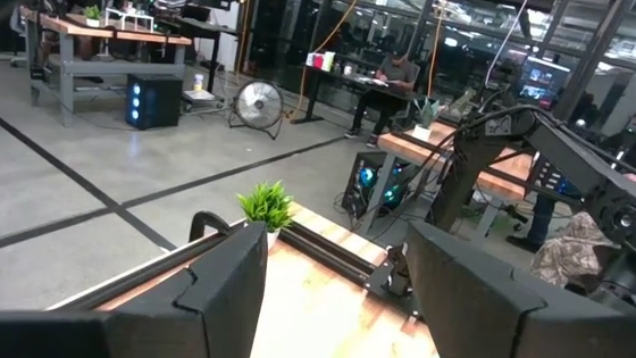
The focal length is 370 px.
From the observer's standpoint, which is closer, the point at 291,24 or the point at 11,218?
the point at 11,218

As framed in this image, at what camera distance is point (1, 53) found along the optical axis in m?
4.73

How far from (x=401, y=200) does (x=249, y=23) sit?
4.17 metres

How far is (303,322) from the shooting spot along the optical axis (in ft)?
2.31

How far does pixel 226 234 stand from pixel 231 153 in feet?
10.63

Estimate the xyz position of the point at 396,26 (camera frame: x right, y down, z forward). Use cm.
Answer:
(105.4, -204.1, 492.8)

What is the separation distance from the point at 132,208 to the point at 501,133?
2.58 metres

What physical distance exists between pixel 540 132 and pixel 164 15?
4.63 meters

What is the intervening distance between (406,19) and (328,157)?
6.891 feet

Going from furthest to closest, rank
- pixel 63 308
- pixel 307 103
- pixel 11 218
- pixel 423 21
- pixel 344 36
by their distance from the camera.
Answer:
1. pixel 307 103
2. pixel 344 36
3. pixel 423 21
4. pixel 11 218
5. pixel 63 308

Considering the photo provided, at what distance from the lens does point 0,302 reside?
1.60 meters

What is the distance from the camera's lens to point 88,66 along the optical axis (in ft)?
11.35

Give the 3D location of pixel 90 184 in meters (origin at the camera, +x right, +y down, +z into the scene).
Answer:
(-1.725, 0.043, 2.709)

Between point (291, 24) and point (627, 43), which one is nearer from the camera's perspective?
point (627, 43)

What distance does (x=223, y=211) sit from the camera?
2849mm

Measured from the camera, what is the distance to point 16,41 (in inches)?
186.48

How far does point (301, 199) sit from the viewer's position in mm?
3404

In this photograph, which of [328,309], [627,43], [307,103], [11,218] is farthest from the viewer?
[307,103]

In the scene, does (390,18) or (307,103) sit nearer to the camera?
(390,18)

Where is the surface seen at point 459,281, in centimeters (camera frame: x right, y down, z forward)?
(2.9, 2.1, 7.8)

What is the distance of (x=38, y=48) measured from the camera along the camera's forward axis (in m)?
3.60

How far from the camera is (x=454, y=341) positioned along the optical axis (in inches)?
3.17

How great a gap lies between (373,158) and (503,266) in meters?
2.98
